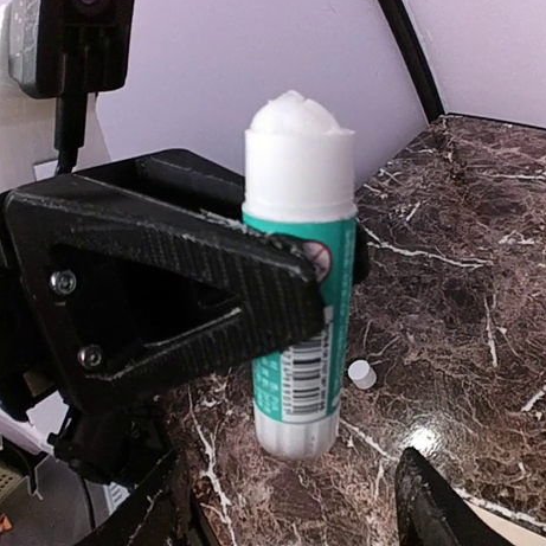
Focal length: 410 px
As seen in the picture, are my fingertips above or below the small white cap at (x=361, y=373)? below
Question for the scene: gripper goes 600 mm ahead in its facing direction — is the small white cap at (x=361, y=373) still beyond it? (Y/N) N
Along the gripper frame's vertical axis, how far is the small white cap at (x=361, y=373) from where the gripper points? down by 182 mm
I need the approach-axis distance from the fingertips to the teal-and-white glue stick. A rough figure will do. 11 mm
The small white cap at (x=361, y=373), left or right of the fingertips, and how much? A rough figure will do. right by 69 mm
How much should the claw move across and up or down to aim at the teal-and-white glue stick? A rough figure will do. right by 1 mm / up by 74 mm
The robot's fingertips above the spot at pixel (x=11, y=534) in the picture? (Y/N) Y
